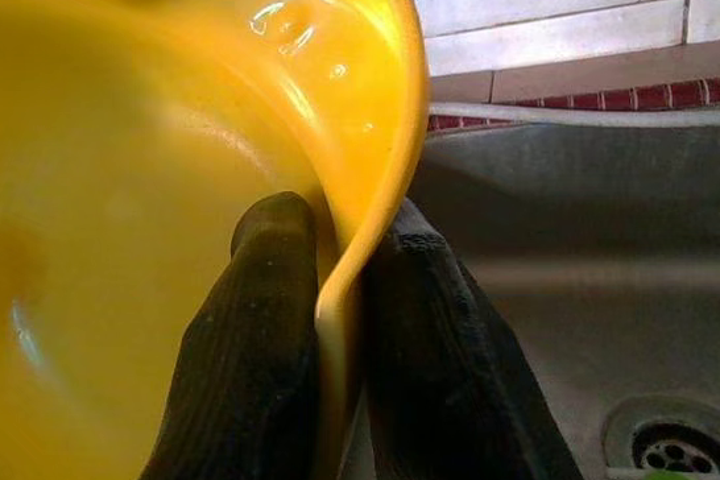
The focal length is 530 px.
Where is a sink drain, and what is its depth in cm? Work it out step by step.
Pixel: (654, 431)
Edge pixels: (660, 469), (665, 398)
Size in pixels = √((665 - 660)² + (469 - 398)²) = 71 px
Actual size ≈ 4.5 cm
Depth = focal length · actual size / size in pixels = 530 · 4.5 / 71 = 33.6 cm
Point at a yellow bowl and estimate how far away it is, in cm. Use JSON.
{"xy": [85, 119], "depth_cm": 11.2}
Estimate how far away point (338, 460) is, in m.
0.064
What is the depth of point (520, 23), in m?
0.428
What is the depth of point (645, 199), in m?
0.376
